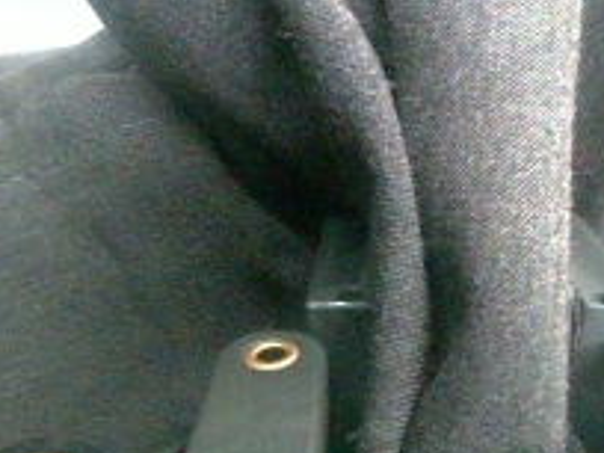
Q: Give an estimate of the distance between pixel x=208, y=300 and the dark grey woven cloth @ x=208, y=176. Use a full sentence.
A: The estimated distance from the dark grey woven cloth @ x=208, y=176 to pixel x=208, y=300 is 0.026 meters.
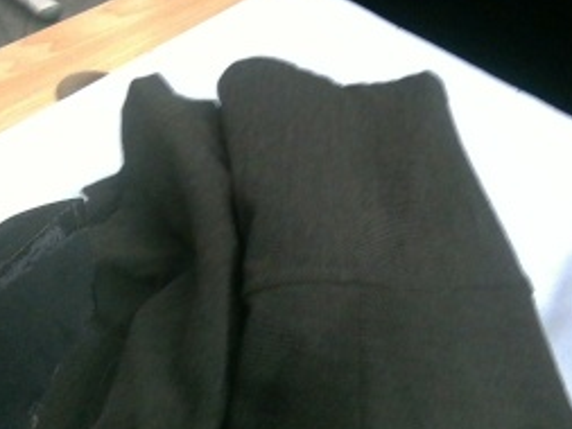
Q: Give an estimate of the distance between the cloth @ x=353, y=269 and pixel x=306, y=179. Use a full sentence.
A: The estimated distance from pixel x=306, y=179 to the cloth @ x=353, y=269 is 0.040 meters.
